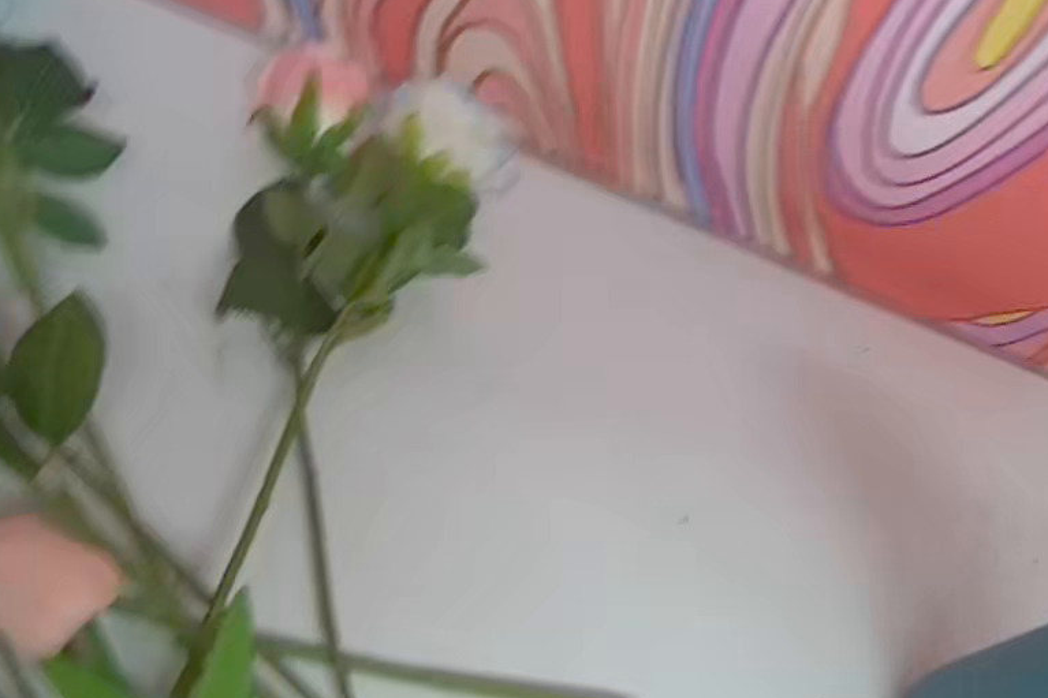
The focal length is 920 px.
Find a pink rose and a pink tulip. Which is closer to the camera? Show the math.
Pink rose: at (37, 581), depth ≈ 28.5 cm
Pink tulip: at (301, 68), depth ≈ 47.2 cm
Compare the depths: 28.5 < 47.2
Closer: pink rose
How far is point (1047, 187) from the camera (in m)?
0.69
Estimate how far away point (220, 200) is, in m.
0.45
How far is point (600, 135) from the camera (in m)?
0.64
